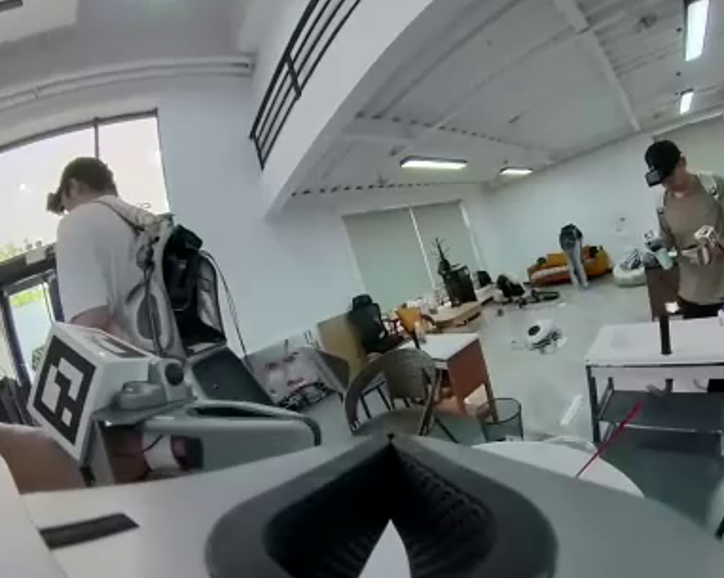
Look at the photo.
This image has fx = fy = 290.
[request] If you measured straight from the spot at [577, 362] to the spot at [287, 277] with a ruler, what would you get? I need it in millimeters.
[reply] 3752 millimeters
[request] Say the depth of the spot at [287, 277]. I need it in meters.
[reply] 4.063 meters
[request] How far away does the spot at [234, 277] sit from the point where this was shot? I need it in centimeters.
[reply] 369.1 centimeters
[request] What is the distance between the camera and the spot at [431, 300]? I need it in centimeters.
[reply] 538.1 centimeters
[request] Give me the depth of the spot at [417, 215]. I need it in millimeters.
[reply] 5549 millimeters
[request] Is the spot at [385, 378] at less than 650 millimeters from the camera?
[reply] no
